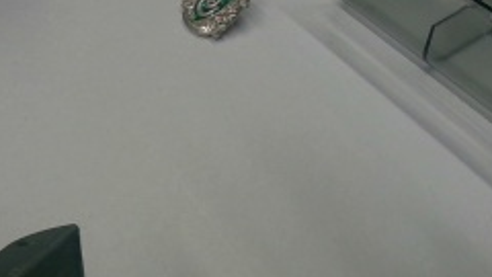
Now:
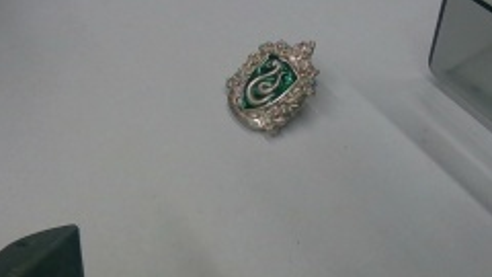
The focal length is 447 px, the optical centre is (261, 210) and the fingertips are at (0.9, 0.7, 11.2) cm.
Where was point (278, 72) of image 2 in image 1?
out of view
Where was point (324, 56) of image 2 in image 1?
out of view
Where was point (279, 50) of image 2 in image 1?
out of view
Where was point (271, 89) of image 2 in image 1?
[215, 4]
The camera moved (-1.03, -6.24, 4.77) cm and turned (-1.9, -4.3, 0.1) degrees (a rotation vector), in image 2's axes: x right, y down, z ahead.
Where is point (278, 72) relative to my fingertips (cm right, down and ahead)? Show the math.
Same point in image 1: out of view, so can't triangulate
Estimated depth ≈ 16.7 cm
Right of the camera = (x - centre x) * depth / focal length = (278 - 261) * 16.7 / 447 = 0.6 cm
Down from the camera = (y - centre y) * depth / focal length = (72 - 210) * 16.7 / 447 = -5.2 cm
Offset = (right, down, depth) - fingertips = (0.6, -5.2, 16.7) - (0.9, 0.7, 11.2) = (-0.3, -5.9, 5.5) cm
Between the fingers? no
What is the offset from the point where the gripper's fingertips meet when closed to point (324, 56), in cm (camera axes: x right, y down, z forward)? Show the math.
Same point in image 1: out of view, so can't triangulate
Estimated depth ≈ 18.5 cm
Right of the camera = (x - centre x) * depth / focal length = (324 - 261) * 18.5 / 447 = 2.6 cm
Down from the camera = (y - centre y) * depth / focal length = (56 - 210) * 18.5 / 447 = -6.4 cm
Offset = (right, down, depth) - fingertips = (2.6, -6.4, 18.5) - (0.9, 0.7, 11.2) = (1.7, -7.1, 7.3) cm
Between the fingers? no
